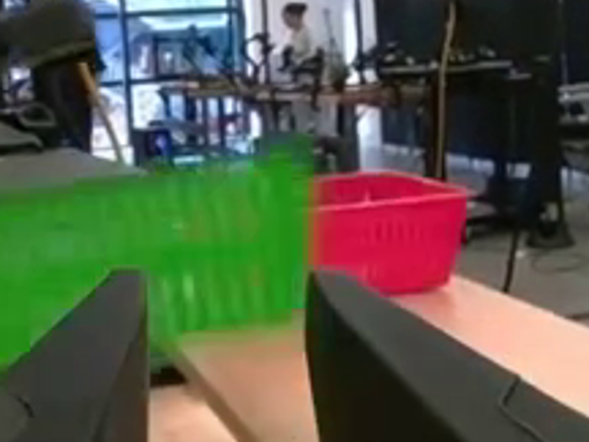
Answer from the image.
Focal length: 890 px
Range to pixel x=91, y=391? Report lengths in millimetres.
The depth is 72 millimetres.
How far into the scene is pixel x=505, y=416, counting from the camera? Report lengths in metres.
Somewhere near 0.073 metres.
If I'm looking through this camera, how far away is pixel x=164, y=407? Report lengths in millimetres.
It's 732 millimetres away.
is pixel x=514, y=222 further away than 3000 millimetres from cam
yep
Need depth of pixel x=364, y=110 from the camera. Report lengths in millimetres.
Maybe 5136 millimetres.
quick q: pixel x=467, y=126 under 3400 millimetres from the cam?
nope
